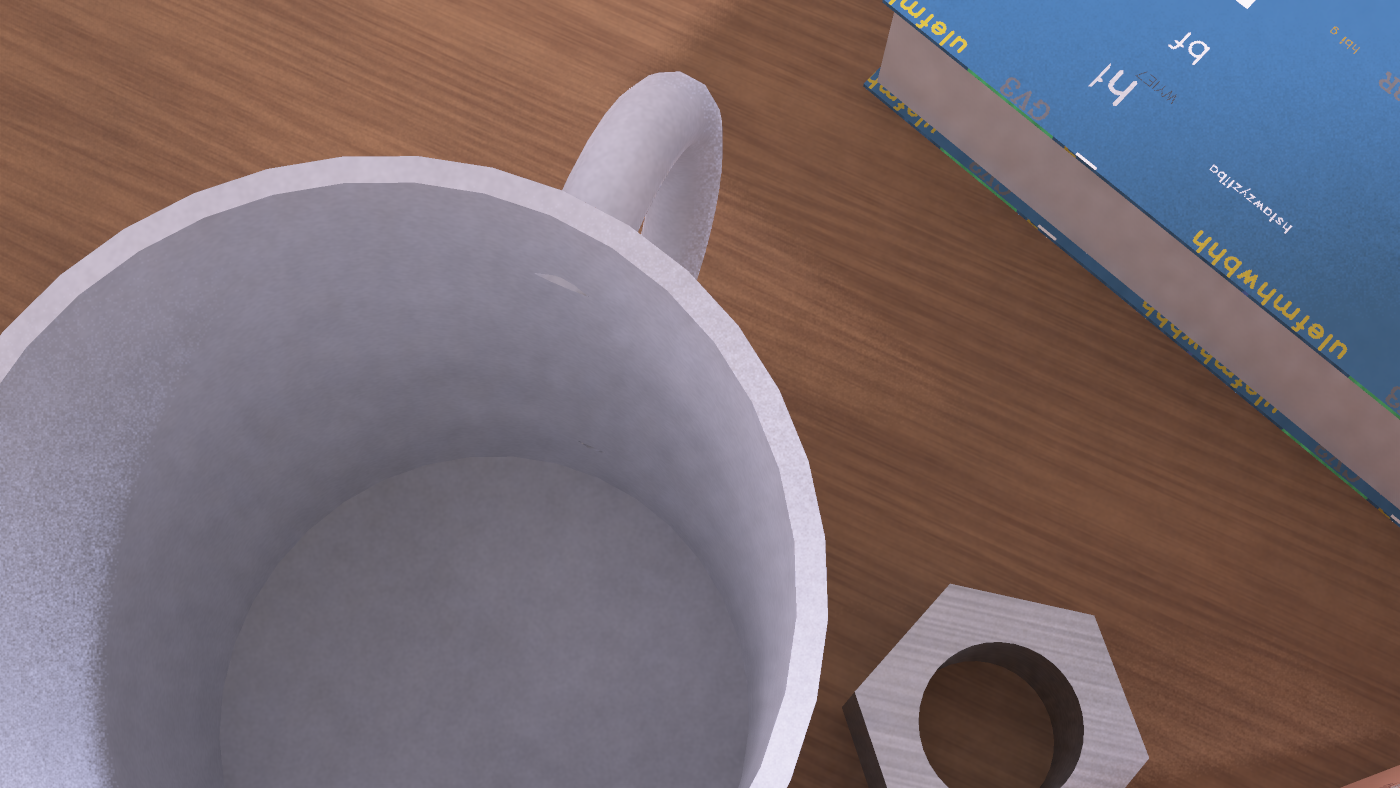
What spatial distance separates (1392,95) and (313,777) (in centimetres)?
20.3

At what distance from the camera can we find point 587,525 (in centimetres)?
26.9

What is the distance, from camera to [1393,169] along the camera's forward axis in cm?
26.2

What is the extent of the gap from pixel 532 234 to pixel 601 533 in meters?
0.102

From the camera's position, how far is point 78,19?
0.984ft

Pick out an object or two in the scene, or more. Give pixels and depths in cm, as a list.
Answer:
- mug (409, 487): 27.1 cm

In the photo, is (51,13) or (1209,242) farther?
(51,13)

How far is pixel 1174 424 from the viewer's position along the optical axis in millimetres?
280

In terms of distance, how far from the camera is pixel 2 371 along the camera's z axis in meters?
0.163

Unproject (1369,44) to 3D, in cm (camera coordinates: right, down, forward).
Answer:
(10.9, -5.7, 26.8)

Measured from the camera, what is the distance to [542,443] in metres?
0.261

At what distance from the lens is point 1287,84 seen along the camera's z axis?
0.872ft

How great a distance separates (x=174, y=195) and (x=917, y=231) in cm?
13.1

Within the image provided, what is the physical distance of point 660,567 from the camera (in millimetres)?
267

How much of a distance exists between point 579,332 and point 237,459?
0.186 ft

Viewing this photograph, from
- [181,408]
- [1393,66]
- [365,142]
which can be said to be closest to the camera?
[181,408]

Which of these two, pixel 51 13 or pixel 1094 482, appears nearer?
pixel 1094 482

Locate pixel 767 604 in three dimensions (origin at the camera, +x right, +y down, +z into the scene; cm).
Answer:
(0.8, 2.6, 20.0)
